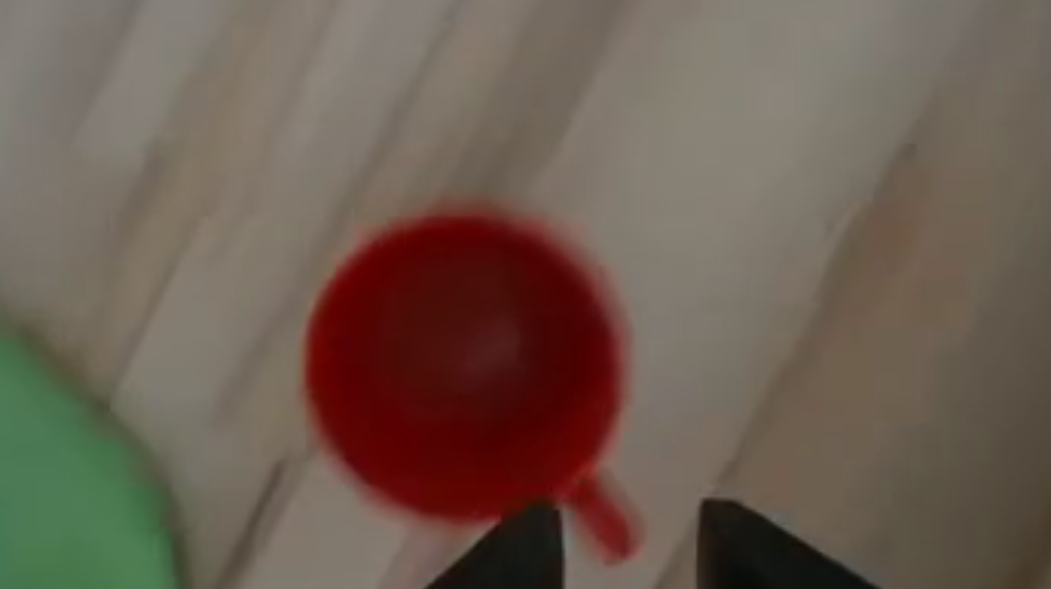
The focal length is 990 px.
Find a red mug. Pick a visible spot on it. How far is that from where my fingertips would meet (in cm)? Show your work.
Where the fingertips would meet: at (648, 557), depth ≈ 11.0 cm
Red mug: at (465, 343), depth ≈ 34.8 cm
Forward = object depth − fingertip depth = 34.8 − 11.0 = 23.8 cm
Right of the fingertips ≈ -4.2 cm
Down from the fingertips ≈ -3.3 cm
Distance = √(forward² + right² + down²) = √(23.8² + (-4.2)² + (-3.3)²) = 24.4 cm
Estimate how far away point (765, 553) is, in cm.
9.0
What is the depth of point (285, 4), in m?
0.326
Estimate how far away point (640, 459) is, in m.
0.364
